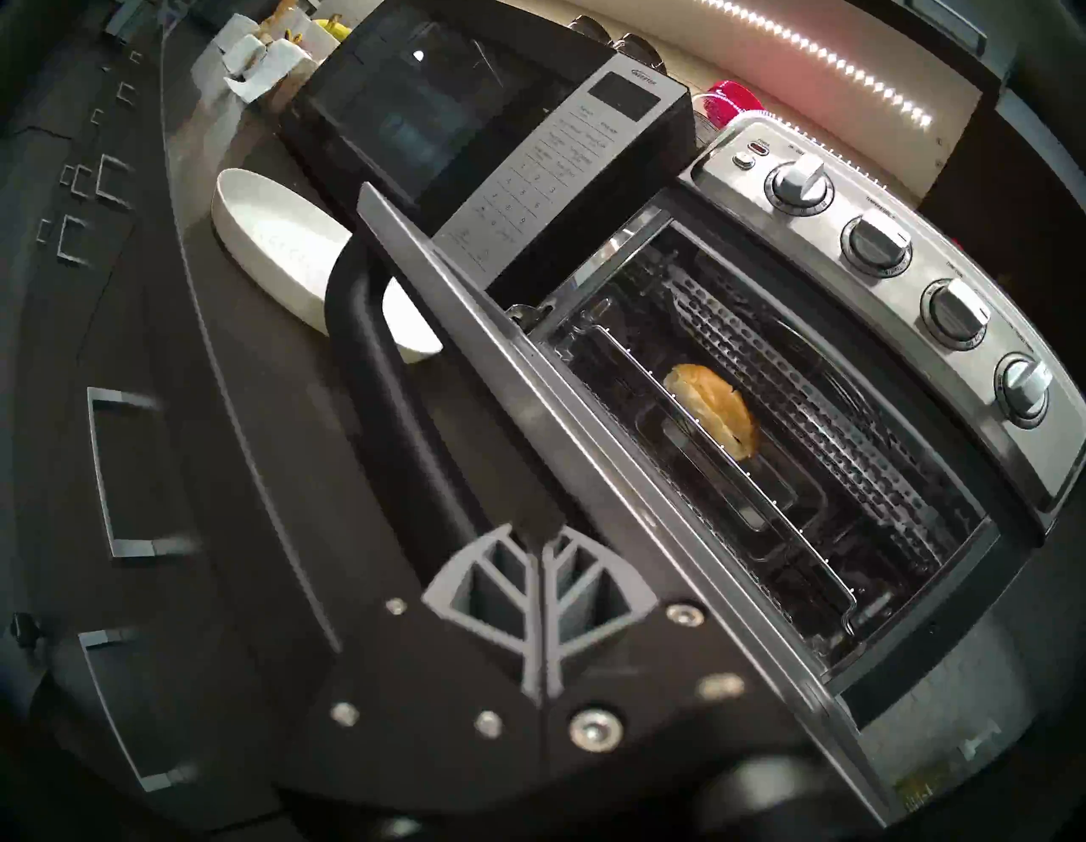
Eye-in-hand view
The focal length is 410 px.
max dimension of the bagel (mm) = 97
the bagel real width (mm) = 39
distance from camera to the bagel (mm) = 323
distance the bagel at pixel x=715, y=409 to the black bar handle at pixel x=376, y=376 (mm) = 261
